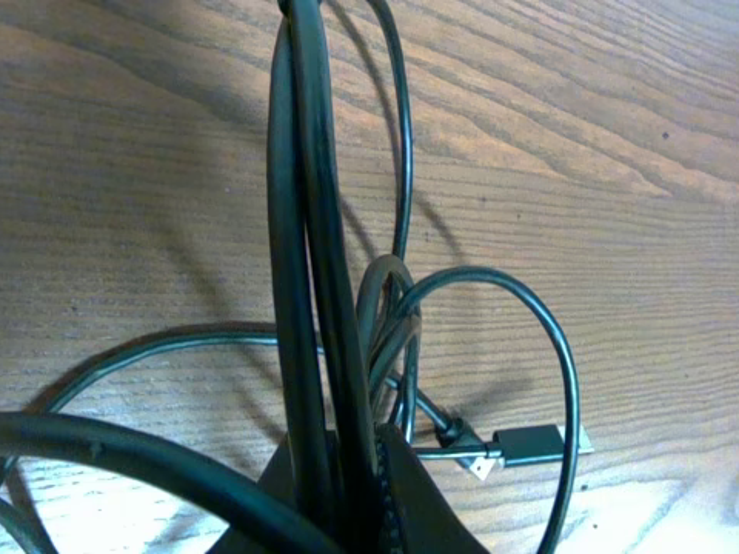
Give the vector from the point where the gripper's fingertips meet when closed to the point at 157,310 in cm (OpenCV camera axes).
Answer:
(-6.4, -2.3, 6.5)

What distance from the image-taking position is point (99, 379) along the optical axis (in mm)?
150

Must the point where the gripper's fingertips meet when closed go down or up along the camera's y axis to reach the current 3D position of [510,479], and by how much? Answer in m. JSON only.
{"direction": "down", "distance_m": 0.064}

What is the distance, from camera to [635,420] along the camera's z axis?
0.299 m

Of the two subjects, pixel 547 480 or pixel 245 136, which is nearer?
pixel 245 136

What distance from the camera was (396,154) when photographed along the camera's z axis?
0.212 metres

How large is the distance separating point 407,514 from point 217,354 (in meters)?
0.123

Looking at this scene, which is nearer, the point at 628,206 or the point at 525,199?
the point at 525,199

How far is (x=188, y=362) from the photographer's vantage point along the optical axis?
0.540 feet

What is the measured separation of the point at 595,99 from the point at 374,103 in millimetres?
150

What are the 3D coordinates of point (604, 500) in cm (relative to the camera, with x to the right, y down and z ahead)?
(13.0, 12.5, 28.2)

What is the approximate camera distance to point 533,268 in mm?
255

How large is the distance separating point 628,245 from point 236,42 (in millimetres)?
243

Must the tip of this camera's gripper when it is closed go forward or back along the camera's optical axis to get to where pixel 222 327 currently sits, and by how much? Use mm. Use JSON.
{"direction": "forward", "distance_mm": 76}

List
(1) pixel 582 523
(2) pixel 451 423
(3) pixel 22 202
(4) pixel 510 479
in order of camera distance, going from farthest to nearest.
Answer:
1. (1) pixel 582 523
2. (4) pixel 510 479
3. (2) pixel 451 423
4. (3) pixel 22 202

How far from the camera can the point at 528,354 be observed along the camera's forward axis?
0.825ft

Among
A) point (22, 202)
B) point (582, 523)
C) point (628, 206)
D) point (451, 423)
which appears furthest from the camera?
point (628, 206)

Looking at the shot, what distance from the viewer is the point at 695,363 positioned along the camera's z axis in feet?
1.101

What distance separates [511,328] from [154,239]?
16.8 cm

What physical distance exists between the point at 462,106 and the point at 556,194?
0.241 ft

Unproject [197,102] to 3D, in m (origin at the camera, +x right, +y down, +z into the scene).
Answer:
(-0.059, -0.060, 0.168)

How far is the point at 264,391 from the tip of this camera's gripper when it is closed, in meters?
0.090

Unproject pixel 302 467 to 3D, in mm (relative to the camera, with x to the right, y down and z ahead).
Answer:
(-9, 25, 66)

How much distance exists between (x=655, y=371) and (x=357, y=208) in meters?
0.226

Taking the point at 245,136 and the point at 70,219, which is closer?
the point at 70,219

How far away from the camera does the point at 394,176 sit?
211 mm

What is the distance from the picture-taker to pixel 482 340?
23.5 centimetres
